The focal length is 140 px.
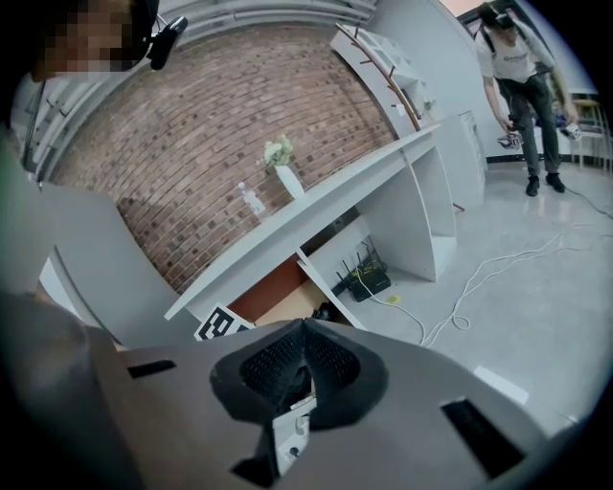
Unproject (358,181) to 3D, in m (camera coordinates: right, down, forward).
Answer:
(0.144, -0.175, 0.358)

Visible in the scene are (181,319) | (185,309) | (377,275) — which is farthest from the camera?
(377,275)

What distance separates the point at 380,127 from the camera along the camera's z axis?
3.249 ft

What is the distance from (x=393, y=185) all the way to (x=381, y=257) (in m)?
0.604

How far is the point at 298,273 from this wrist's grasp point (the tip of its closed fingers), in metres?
0.308

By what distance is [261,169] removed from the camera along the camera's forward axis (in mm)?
757

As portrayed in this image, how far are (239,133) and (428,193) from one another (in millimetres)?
1156

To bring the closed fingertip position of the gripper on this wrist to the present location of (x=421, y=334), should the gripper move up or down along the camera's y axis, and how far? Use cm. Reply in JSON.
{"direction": "down", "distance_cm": 34.5}

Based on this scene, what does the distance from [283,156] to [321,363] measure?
29.55 inches

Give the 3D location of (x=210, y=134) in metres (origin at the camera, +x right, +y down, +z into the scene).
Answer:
(-0.546, -0.639, 0.612)

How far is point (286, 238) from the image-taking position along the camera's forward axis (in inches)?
12.68

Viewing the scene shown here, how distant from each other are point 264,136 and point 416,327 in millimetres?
1301

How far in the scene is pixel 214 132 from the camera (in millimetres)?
618

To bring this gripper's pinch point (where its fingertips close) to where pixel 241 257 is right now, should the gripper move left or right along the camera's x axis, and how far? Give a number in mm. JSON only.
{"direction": "left", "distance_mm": 128}

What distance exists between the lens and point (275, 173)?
0.787 meters

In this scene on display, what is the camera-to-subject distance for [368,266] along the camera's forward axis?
1.023 m

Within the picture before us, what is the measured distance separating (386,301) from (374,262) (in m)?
0.345

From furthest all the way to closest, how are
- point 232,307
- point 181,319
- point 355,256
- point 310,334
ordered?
1. point 355,256
2. point 181,319
3. point 232,307
4. point 310,334

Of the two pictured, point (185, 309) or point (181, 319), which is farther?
point (185, 309)

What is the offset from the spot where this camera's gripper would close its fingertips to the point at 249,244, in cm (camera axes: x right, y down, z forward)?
(-9.4, -5.5, 14.3)

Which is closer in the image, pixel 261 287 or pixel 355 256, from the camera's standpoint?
pixel 261 287

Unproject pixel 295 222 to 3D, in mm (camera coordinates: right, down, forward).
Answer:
(-23, -52, 320)

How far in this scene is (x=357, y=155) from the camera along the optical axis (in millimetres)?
953

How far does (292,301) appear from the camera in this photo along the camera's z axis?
41.5 cm

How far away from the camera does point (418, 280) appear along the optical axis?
2.309 ft

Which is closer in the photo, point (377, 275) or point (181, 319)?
point (181, 319)

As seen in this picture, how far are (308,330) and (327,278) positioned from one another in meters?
0.869
